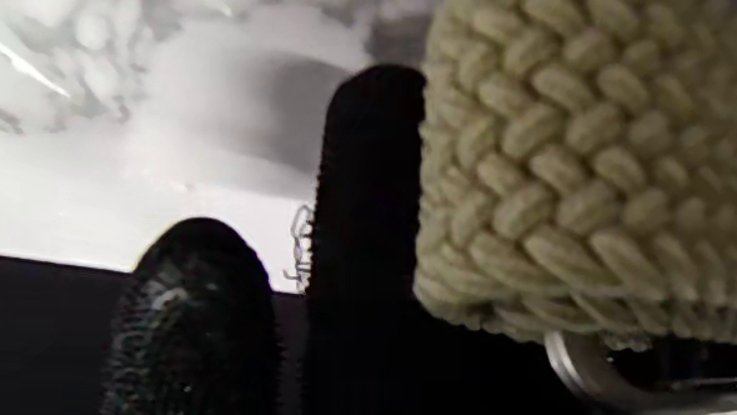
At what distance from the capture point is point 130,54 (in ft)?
0.329

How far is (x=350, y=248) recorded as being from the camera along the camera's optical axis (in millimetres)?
90

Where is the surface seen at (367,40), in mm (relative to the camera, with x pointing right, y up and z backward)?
(1, 21, -92)

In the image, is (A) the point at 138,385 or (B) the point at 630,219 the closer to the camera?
(B) the point at 630,219

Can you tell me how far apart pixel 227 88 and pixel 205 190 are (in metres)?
0.037

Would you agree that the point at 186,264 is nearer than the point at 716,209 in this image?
No

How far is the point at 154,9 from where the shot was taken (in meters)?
0.092

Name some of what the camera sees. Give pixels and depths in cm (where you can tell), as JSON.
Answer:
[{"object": "short braided roll", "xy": [601, 145], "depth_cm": 6.7}, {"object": "metal buckle", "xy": [666, 389]}]

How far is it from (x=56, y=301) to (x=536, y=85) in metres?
0.141

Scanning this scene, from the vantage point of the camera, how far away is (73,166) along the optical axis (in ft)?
0.436

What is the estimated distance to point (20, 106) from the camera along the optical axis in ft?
0.379

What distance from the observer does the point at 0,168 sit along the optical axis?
0.443ft

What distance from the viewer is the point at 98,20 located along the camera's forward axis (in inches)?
3.72

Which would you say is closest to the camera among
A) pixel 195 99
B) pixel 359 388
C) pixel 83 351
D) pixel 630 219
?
pixel 630 219

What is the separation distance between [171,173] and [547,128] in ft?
0.267

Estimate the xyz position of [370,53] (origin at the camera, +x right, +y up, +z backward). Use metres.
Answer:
(0.001, 0.020, -0.093)

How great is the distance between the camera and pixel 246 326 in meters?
0.096
